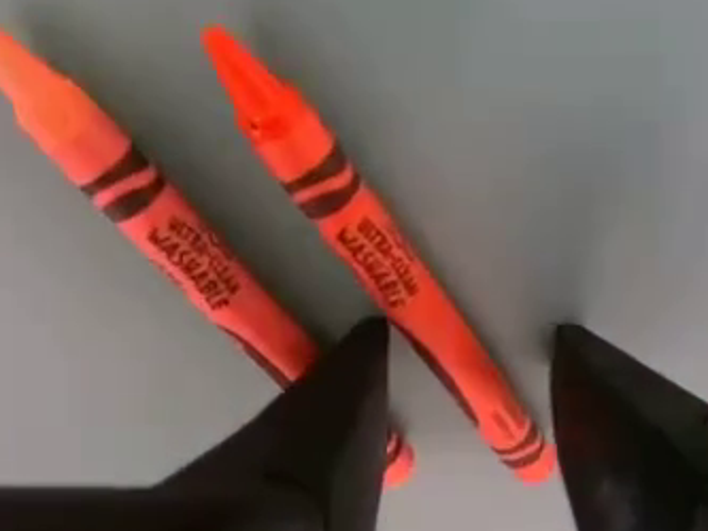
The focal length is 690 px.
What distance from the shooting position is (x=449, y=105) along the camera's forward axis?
84 millimetres

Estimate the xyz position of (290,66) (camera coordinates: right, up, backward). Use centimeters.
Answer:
(-0.7, 2.4, -8.1)

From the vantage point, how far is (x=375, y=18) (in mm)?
77

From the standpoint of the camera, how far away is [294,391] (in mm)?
78

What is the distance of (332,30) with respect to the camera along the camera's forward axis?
78 mm

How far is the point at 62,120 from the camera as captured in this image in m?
0.079

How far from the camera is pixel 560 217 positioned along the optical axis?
9.4cm

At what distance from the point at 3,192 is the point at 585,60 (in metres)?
0.076

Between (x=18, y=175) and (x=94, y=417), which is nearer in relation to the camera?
(x=18, y=175)

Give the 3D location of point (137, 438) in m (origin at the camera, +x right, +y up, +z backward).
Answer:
(-0.037, -0.030, -0.121)

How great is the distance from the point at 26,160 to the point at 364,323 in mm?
50

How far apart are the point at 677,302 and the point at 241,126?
71 mm

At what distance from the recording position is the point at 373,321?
4.01 inches

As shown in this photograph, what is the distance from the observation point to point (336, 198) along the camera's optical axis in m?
0.087

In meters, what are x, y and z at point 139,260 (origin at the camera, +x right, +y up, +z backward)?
(-0.030, 0.001, -0.098)

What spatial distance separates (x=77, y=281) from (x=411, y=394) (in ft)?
0.178

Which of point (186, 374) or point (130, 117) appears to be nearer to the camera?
point (130, 117)

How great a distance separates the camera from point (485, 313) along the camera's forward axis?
0.346 feet

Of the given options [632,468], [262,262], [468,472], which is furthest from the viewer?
[468,472]

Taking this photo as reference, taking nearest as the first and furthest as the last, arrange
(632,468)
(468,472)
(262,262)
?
(632,468), (262,262), (468,472)

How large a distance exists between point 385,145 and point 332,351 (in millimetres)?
27

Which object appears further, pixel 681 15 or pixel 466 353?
pixel 466 353

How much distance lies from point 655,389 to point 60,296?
8.2 cm
